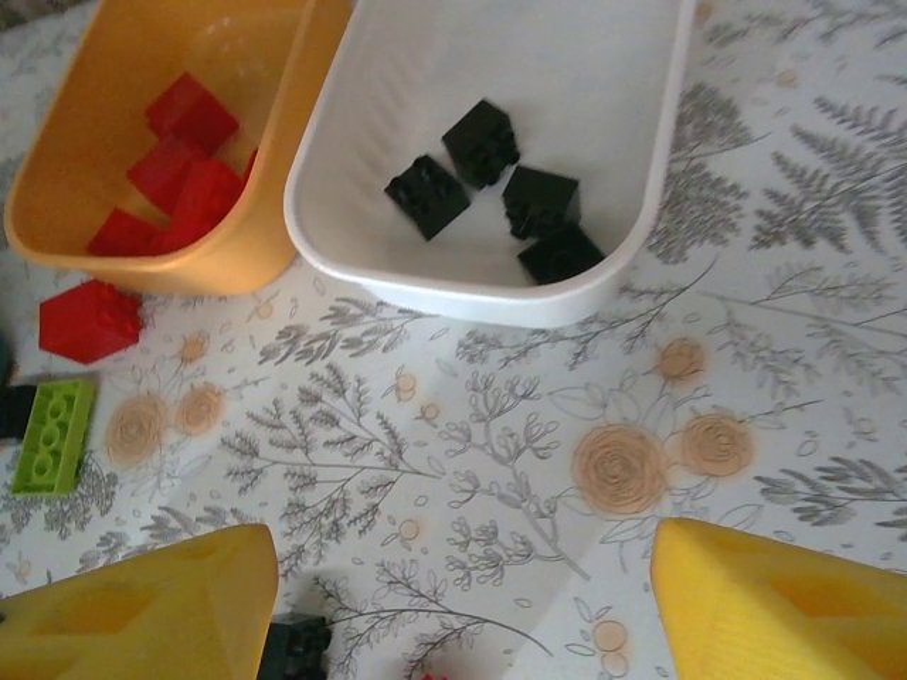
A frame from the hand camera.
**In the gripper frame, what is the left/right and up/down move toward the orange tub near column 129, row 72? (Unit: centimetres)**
It's 21.6 cm to the left and 7.9 cm up.

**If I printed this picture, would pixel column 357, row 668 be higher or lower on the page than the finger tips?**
Pixel column 357, row 668 is lower in the picture.

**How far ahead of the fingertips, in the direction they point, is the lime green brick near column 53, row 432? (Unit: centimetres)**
About 19.3 cm.

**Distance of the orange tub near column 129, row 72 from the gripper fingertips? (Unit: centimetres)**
Something like 40.7 cm.

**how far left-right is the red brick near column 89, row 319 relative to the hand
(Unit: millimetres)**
Roughly 204 mm to the left.

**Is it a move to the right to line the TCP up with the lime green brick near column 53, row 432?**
No.

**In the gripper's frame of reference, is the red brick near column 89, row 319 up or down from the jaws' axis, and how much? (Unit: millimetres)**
The up/down offset of the red brick near column 89, row 319 from the tool axis, in the tool frame, is 47 mm down.

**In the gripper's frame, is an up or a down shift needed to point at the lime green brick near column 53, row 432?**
You'd move down.

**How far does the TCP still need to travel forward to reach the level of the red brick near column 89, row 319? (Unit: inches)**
Around 8.4 in to go.

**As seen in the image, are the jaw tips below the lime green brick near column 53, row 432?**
Yes.

